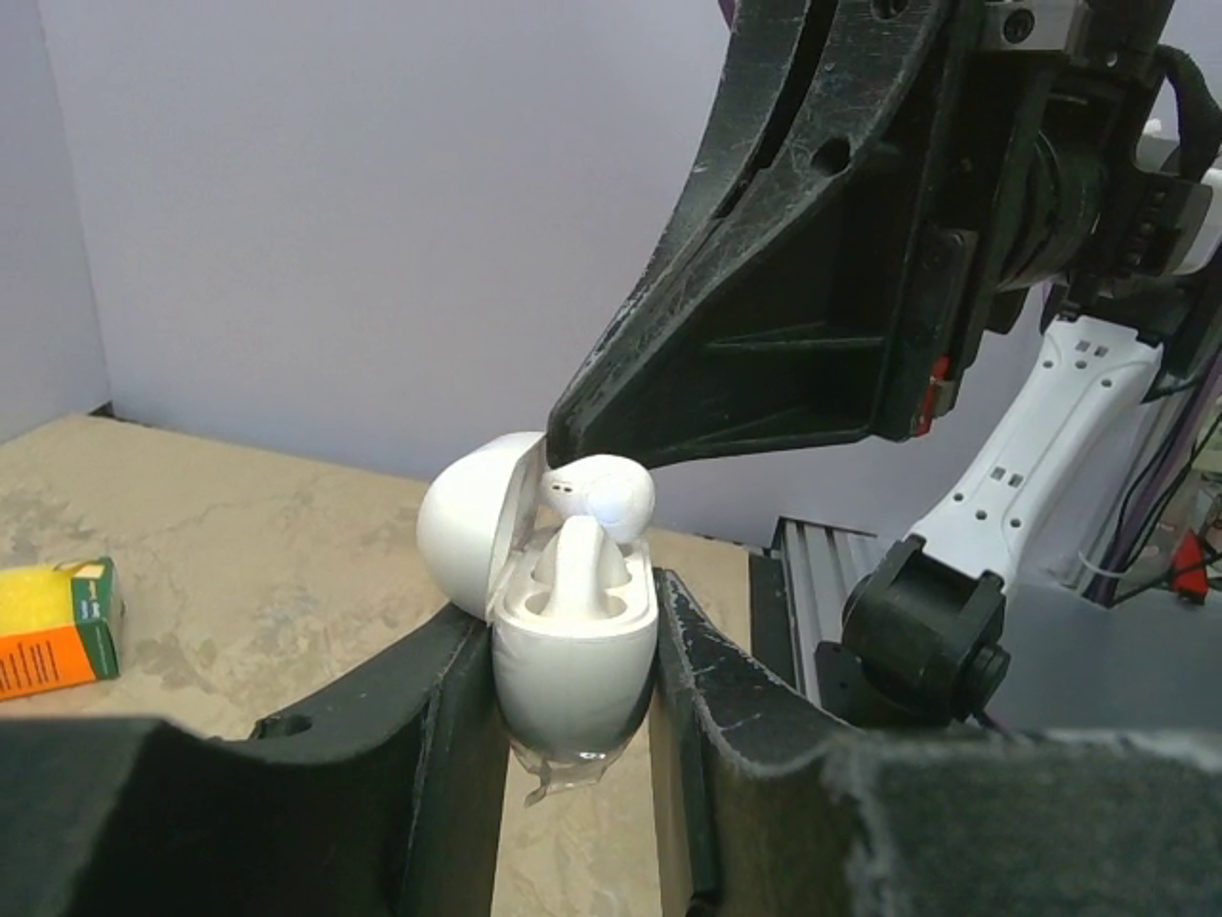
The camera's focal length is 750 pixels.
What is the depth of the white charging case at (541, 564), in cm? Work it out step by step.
Actual span: about 4.7 cm
Endpoints: (483, 448), (629, 736)
Span in pixels = sqrt((629 - 483)^2 + (736 - 448)^2) = 323 px
Distance = focal length * actual span / span in pixels = 750 * 4.7 / 323 = 10.9 cm
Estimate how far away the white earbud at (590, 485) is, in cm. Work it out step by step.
Actual span: about 1.9 cm
Endpoints: (555, 470), (652, 513)
Span in pixels = sqrt((652 - 555)^2 + (513 - 470)^2) = 106 px
Distance = focal length * actual span / span in pixels = 750 * 1.9 / 106 = 13.4 cm
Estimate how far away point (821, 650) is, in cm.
57.7
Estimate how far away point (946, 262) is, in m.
0.157
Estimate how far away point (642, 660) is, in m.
0.103
